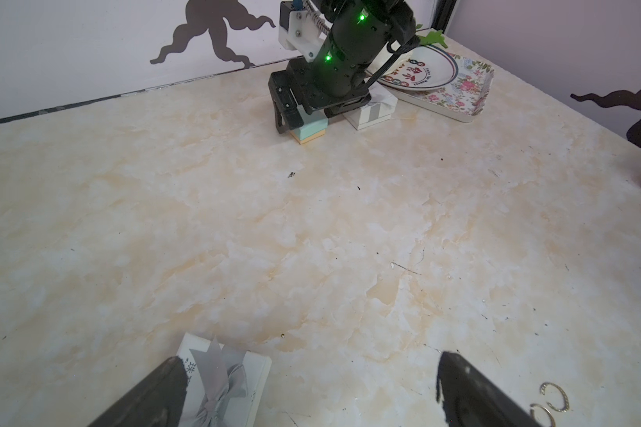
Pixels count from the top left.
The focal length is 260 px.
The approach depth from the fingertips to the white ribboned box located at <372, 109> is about 15.4 in.
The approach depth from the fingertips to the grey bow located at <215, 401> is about 2.1 in.
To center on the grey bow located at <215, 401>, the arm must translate left.
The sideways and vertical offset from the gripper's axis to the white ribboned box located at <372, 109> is 4.0 in to the right and 2.0 in up.
